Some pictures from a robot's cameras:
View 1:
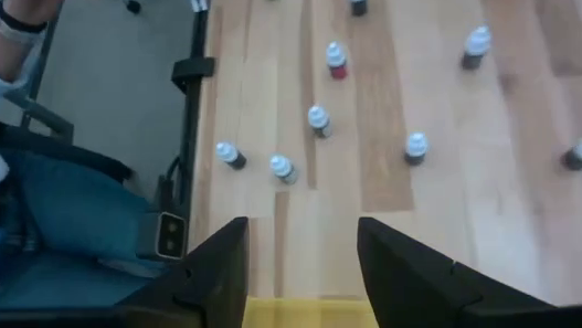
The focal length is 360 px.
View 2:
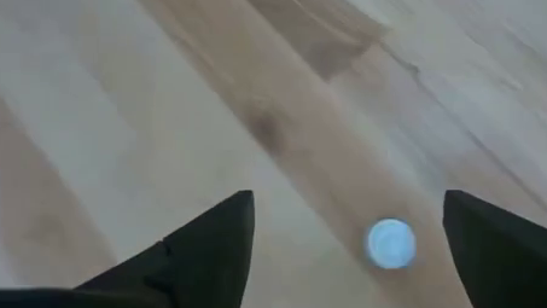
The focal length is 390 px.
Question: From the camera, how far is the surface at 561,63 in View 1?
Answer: Maybe 34.4 centimetres.

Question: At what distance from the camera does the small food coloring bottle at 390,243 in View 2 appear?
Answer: Roughly 13.4 centimetres from the viewpoint.

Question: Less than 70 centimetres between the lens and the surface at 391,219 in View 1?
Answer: yes

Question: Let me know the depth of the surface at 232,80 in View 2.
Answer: 19.8 centimetres.

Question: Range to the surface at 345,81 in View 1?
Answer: I'd say 39.6 centimetres.

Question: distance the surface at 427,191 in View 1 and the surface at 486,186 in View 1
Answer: Approximately 4.8 centimetres.

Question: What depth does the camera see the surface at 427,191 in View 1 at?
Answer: The depth is 33.4 centimetres.

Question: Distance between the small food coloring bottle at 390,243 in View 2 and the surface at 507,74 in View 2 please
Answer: Just about 10.2 centimetres.

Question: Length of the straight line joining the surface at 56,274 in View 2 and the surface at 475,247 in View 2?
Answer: They're about 19.5 centimetres apart.

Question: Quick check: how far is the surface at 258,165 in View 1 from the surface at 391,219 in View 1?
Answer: That's roughly 14.6 centimetres.

